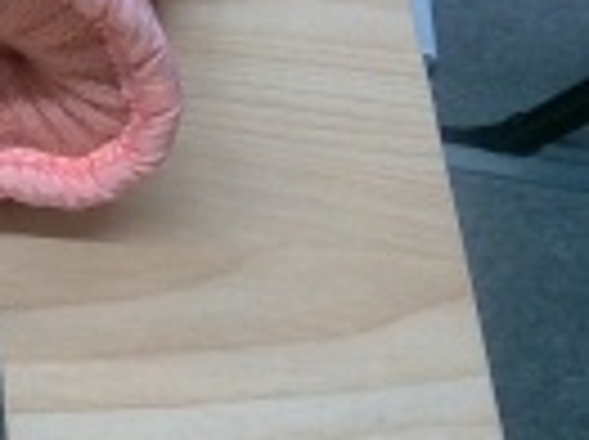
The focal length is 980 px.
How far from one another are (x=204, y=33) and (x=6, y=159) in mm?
85

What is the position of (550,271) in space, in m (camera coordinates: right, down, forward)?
(0.299, 0.062, 1.141)

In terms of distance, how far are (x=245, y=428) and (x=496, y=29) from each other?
1480 mm

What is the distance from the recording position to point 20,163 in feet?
0.539

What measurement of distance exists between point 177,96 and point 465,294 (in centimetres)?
6.4

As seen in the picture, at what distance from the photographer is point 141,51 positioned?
0.497ft

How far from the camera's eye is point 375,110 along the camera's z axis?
0.224 meters

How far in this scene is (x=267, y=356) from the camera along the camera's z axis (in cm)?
16.0

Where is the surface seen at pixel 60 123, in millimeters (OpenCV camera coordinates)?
(-38, -16, 164)

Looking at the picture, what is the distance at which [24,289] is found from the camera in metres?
0.163

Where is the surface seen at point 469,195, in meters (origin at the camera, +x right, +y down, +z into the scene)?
(0.217, -0.028, 1.224)

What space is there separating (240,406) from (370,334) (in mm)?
29

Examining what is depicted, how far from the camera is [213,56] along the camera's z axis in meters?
0.230

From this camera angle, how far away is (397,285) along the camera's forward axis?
7.06 inches

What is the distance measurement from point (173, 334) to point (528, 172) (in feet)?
3.813

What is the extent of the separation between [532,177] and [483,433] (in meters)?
1.159

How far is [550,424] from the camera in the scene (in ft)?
3.129

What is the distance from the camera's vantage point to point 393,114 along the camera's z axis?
0.224 meters
